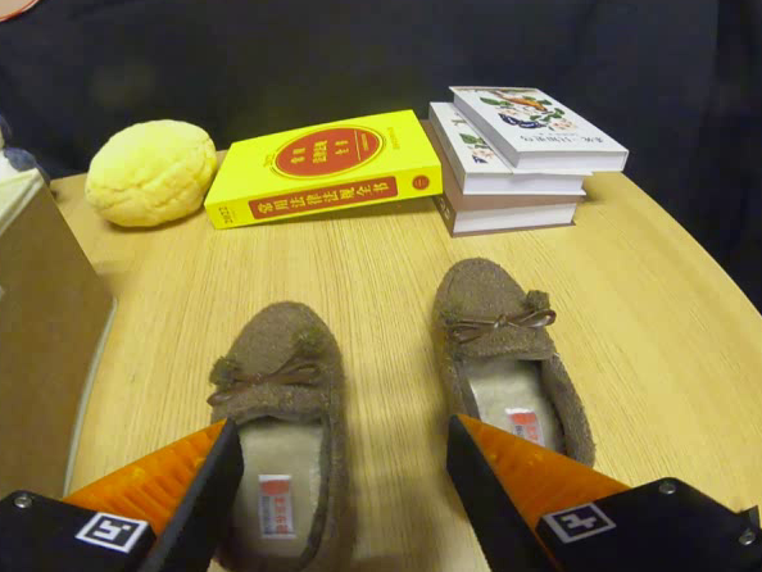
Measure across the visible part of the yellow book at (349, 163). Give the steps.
Physical span ≈ 26.7 cm
Opposite edges: (212, 185), (434, 150)
Apparent span = √((434 − 212)² + (185 − 150)²) = 225 px
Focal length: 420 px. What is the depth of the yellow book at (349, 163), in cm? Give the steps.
Depth = focal length × physical span ÷ apparent span = 420 × 26.7 ÷ 225 = 49.8 cm
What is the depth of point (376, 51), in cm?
61.3
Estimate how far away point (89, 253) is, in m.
0.467
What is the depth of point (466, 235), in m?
0.449
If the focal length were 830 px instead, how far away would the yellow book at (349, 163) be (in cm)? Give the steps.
Depth = focal length × physical span ÷ apparent span = 830 × 26.7 ÷ 225 = 98.5 cm
